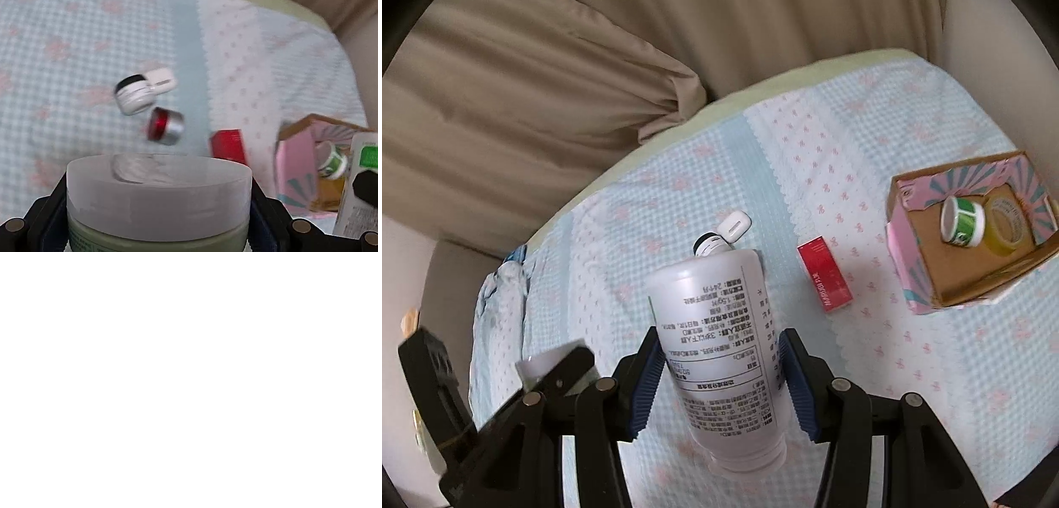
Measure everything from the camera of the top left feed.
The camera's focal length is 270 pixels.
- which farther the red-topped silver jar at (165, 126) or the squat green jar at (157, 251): red-topped silver jar
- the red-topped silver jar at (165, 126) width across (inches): 2.0
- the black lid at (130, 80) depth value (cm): 38.3
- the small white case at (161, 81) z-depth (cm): 43.8
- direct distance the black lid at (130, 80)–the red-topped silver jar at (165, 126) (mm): 83
